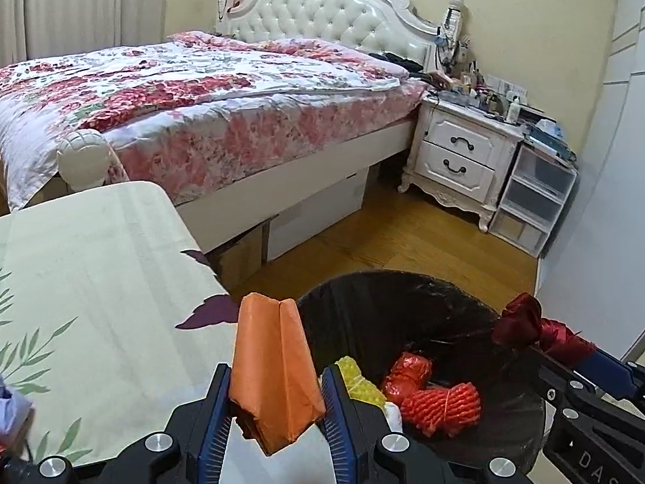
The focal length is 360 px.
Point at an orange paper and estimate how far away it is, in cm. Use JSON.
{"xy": [273, 380], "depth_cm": 10.5}
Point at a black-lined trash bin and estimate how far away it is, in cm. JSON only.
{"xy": [370, 317], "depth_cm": 38.8}
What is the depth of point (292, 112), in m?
0.866
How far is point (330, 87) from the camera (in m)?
0.994
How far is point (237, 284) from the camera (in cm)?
115.6
